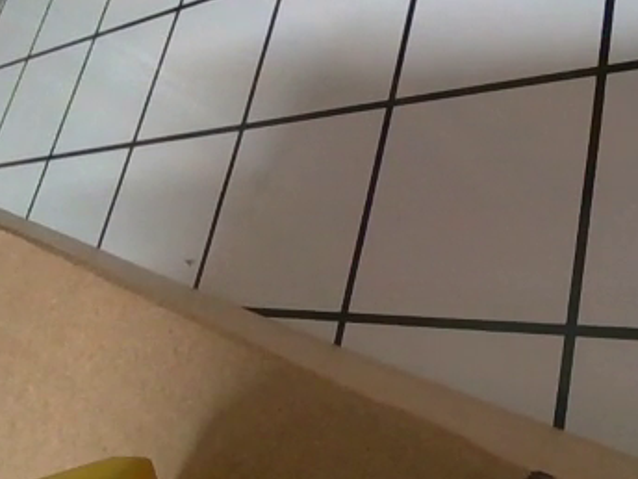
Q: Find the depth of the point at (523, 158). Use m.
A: 0.272
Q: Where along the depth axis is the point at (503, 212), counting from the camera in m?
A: 0.270
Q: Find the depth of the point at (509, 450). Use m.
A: 0.074
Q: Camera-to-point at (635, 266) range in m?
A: 0.229
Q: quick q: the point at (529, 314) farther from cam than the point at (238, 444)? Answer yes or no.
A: yes
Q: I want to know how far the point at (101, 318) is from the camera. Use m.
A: 0.119
